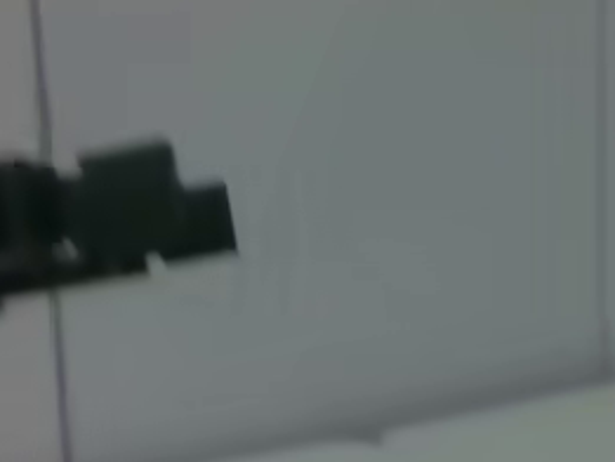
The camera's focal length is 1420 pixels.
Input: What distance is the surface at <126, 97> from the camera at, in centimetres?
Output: 79.5 centimetres.
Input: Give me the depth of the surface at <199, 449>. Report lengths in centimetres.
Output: 83.9 centimetres.
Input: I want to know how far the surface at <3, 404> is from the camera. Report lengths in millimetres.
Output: 779 millimetres.
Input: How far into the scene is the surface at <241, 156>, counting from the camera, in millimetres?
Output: 834 millimetres.
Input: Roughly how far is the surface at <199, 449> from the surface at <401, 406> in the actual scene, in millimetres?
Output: 141 millimetres.
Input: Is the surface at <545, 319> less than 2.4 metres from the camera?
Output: Yep.
